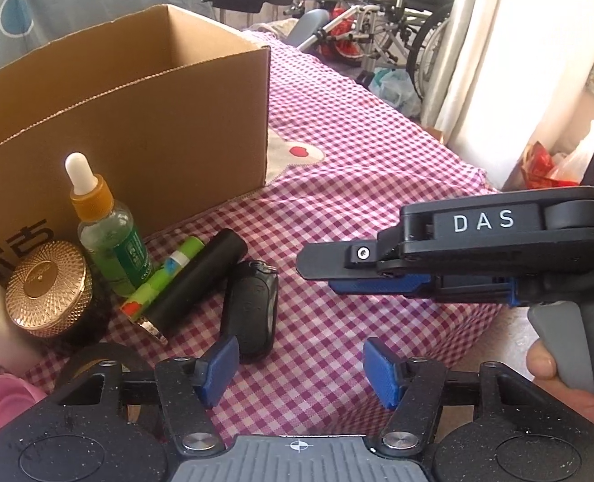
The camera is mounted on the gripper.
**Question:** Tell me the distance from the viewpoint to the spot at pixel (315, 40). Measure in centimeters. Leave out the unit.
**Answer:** 88.3

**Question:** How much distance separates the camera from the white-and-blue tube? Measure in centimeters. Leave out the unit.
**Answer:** Not in view

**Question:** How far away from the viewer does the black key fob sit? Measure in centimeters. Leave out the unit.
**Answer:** 16.7

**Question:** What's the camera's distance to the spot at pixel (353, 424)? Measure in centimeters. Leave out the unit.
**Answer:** 16.4

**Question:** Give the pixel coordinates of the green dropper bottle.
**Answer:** (112, 232)

